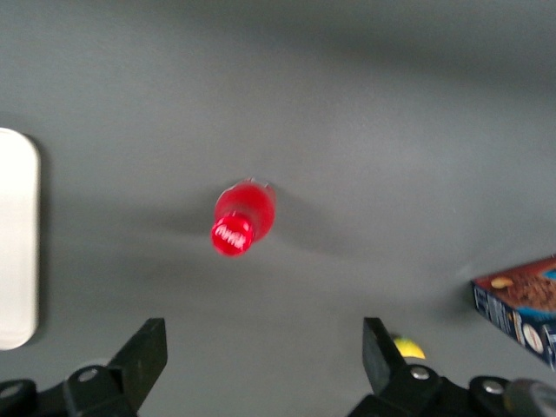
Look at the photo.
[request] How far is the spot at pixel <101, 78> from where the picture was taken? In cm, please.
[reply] The camera is 37.3 centimetres from the spot at pixel <101, 78>.
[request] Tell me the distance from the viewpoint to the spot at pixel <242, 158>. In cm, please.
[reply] Looks like 39.1 centimetres.
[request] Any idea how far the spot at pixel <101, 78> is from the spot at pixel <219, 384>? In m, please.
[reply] Around 0.399 metres.
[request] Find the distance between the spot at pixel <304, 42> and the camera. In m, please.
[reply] Roughly 0.373 metres from the viewpoint.
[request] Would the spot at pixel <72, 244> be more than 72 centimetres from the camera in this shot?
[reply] no
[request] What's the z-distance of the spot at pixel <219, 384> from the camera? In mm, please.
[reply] Around 433 millimetres.
